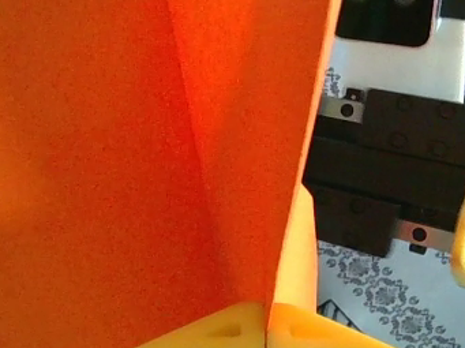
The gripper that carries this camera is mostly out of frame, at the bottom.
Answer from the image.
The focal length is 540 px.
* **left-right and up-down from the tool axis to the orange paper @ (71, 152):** 6 centimetres left, 0 centimetres up.
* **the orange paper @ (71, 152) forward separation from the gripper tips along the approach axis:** 7 centimetres.
